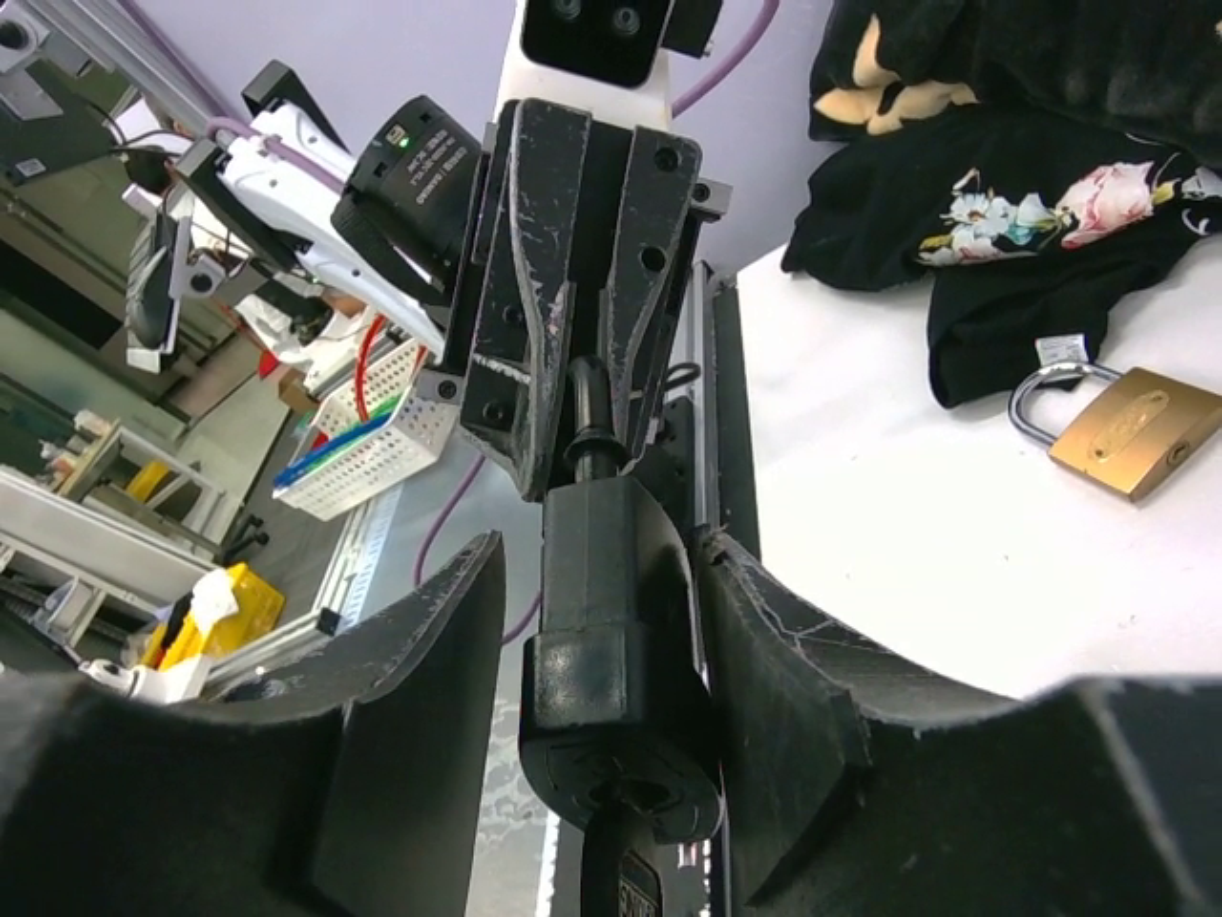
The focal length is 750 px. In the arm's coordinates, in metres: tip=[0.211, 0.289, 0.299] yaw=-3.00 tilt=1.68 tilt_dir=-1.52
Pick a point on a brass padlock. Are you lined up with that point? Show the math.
Brass padlock: at (1135, 434)
Spot straight below the gripper: (1027, 903)
Offset right in the image ~ 0.135 m
Offset up in the image ~ 0.185 m
Image right, in the arm's axes = (cos(yaw), sin(yaw)) = (cos(-3.00), sin(-3.00)) = (-0.990, -0.141)
Image up, in the arm's axes = (-sin(yaw), cos(yaw)) = (0.141, -0.990)
Move = offset right * image right + offset up * image up = 0.135 * (-0.990, -0.141) + 0.185 * (0.141, -0.990) = (-0.108, -0.202) m
New position = tip + move = (0.211, 0.289) + (-0.108, -0.202) = (0.103, 0.087) m
Distance to move = sqrt((-0.108)**2 + (-0.202)**2) = 0.229 m
Lined up (within 0.02 m)? 0.229 >= 0.02, so no
